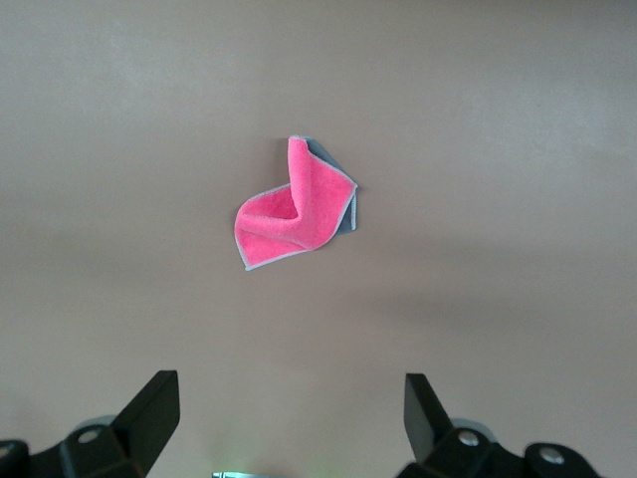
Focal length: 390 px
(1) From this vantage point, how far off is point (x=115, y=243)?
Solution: 566 millimetres
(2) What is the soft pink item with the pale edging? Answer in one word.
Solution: Cloth
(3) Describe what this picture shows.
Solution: A small pink and blue-grey cloth lies crumpled on a plain pale surface, with two black gripper fingers at the bottom edge.
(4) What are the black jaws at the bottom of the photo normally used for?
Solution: They are used to grip and pick up objects.
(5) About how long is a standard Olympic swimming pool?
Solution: 50 metres
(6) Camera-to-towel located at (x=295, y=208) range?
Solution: 557 millimetres
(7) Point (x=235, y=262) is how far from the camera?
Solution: 578 millimetres
